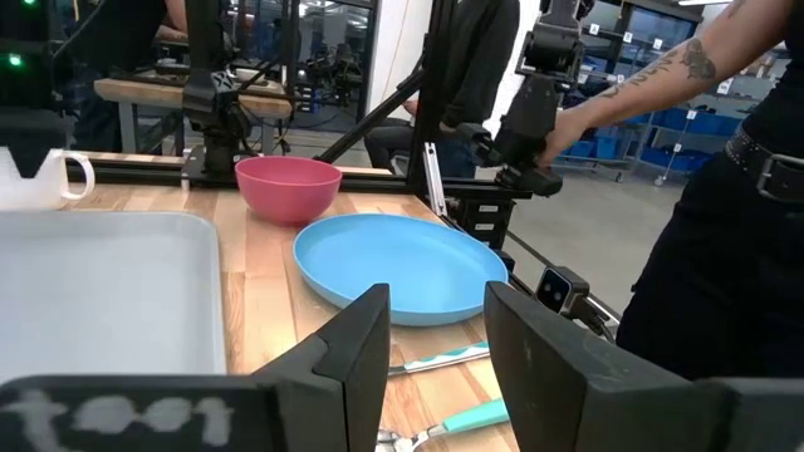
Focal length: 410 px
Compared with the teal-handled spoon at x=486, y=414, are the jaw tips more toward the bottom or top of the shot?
The jaw tips are nearer the top of the shot than the teal-handled spoon at x=486, y=414.

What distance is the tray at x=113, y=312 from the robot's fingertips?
Measured at the fingertips, my distance to the tray at x=113, y=312 is 37.4 cm.

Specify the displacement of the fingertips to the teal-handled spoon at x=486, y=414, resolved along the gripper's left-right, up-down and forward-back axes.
The end effector reaches the teal-handled spoon at x=486, y=414 with its fingertips after moving 5.2 cm to the right, 18.5 cm down and 14.8 cm forward.

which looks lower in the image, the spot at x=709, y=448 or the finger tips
In the image, the spot at x=709, y=448 appears lower than the finger tips.

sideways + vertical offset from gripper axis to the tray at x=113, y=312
The alignment correction needed for the tray at x=113, y=312 in the gripper's own frame is 27.2 cm to the left and 13.7 cm down.

